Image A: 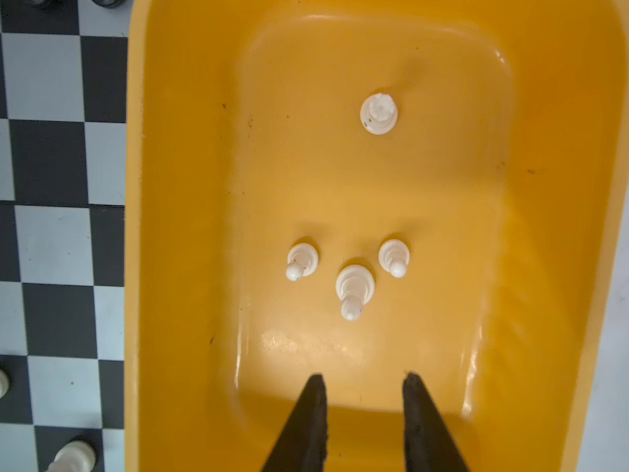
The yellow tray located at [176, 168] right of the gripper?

no

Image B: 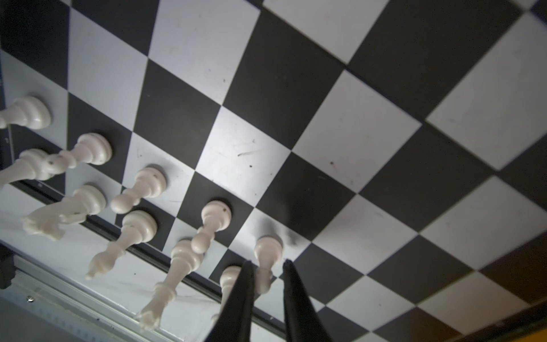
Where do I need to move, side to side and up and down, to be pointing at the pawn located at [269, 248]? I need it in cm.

0.3 centimeters to the right and 0.3 centimeters up.

